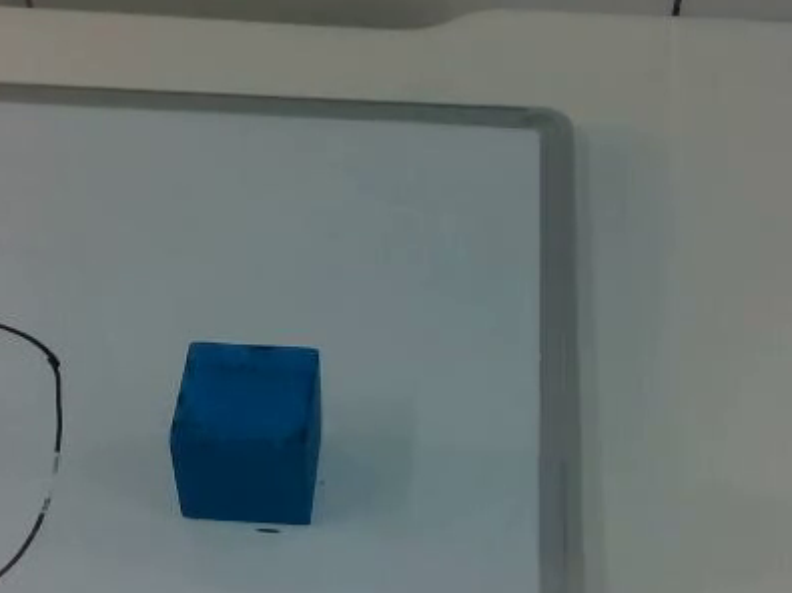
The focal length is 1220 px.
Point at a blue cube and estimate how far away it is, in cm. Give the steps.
Pixel: (247, 409)
Endpoints: (240, 520), (250, 346)
Size in pixels = √((250 - 240)² + (520 - 346)²) = 174 px
Physical size ≈ 6.6 cm
Distance from the camera = focal length × physical size / size in pixels = 1220 × 6.6 / 174 = 46.3 cm
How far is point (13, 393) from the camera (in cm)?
51.2
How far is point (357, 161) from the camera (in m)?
0.607
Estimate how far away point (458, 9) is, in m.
0.738
